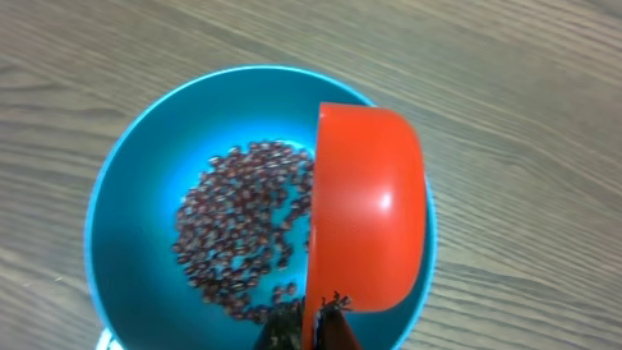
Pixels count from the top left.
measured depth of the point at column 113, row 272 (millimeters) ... 200
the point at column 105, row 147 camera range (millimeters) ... 298
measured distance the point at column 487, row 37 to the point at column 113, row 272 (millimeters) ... 326
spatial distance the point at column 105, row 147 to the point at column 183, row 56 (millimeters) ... 88
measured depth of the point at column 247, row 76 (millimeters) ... 211
